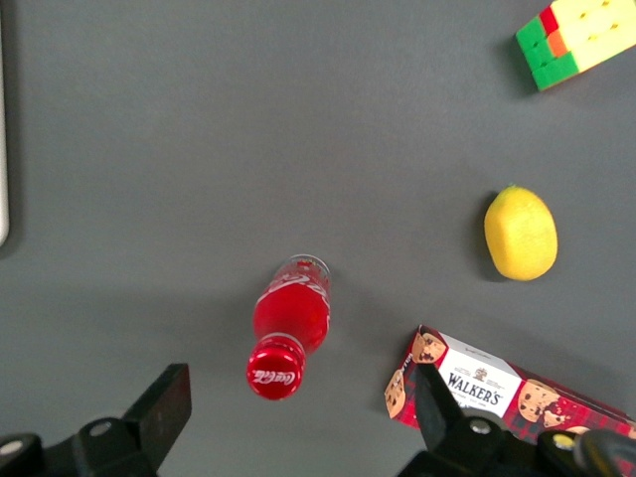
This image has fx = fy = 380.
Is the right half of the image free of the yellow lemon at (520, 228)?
no
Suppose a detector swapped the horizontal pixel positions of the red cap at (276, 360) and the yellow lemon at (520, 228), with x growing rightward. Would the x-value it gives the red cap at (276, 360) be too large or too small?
too large
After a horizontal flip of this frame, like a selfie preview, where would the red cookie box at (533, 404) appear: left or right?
left
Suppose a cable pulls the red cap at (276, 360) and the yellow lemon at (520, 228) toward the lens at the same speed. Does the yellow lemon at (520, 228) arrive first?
no
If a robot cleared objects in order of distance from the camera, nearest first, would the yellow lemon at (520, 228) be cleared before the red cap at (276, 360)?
no
